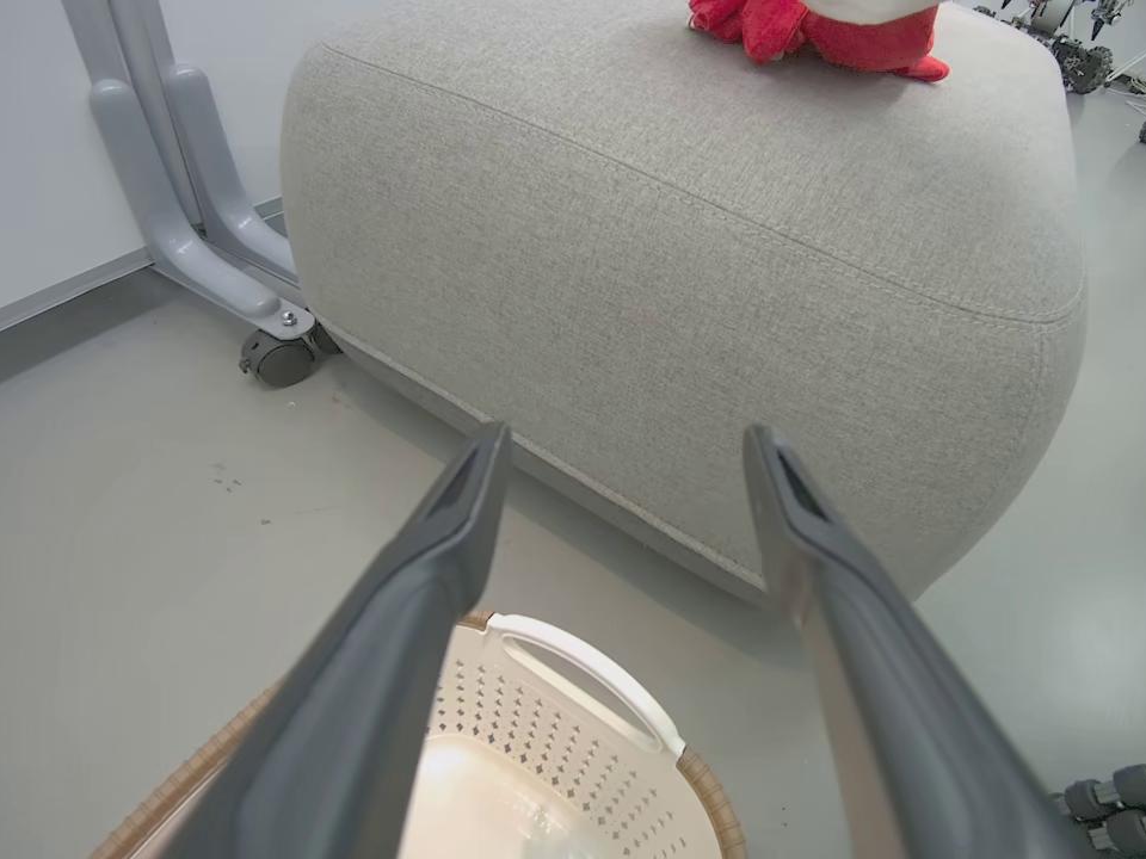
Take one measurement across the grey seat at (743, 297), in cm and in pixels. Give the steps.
Real size ≈ 52.1 cm
Endpoints: (305, 287), (1085, 305)
Size in pixels = sqrt((1085 - 305)^2 + (305 - 287)^2) = 780 px
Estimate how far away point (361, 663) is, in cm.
6.3
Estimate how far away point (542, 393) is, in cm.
38.9
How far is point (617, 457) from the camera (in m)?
0.387
